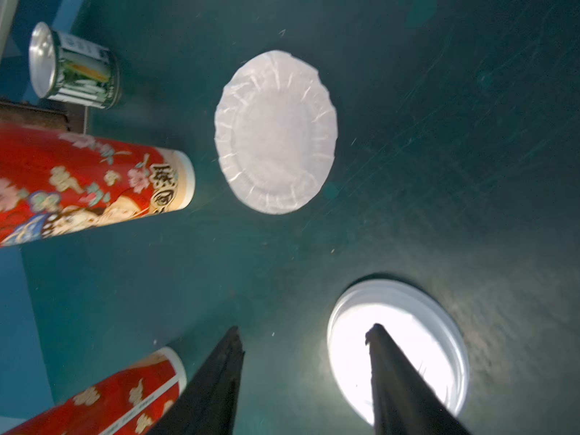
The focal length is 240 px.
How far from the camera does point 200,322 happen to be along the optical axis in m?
0.28

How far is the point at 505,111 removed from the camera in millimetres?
125

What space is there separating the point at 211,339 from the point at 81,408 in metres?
0.12

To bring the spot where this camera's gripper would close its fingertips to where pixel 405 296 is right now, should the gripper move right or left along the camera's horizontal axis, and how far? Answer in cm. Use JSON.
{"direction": "right", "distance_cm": 7.0}

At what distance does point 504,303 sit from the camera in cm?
13.5

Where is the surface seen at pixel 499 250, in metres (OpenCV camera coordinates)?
(0.118, 0.017, 0.133)

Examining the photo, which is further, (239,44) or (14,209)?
(239,44)

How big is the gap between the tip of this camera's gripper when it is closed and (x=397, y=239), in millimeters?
100

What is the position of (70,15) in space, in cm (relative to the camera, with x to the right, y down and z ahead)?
(-33.5, -28.7, 37.4)

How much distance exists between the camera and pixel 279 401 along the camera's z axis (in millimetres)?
229

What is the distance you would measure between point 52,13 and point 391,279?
0.62 metres

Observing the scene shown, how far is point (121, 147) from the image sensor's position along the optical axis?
0.685ft

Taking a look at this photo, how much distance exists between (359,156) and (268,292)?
0.14 metres

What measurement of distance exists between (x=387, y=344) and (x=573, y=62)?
6.08 inches

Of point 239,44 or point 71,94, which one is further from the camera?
point 71,94

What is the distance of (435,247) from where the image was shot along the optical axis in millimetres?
150

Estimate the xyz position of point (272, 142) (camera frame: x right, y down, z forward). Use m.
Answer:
(-0.014, -0.059, 0.201)

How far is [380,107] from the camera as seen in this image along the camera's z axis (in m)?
0.16

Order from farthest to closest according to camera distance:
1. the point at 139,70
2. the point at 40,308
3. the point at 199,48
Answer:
1. the point at 40,308
2. the point at 139,70
3. the point at 199,48

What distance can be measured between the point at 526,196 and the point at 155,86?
1.134 feet

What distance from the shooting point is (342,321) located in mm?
172

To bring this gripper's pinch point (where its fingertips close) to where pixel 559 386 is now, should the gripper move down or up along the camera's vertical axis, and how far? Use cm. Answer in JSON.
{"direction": "down", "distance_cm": 3.6}

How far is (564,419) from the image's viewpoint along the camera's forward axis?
127 mm

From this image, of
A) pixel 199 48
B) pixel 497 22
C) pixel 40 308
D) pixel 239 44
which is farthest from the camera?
pixel 40 308

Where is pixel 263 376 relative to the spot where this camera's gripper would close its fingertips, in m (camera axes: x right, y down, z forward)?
(-0.029, 0.092, 0.140)

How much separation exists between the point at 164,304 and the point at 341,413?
23.2 cm

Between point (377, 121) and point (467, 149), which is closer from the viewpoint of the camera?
point (467, 149)
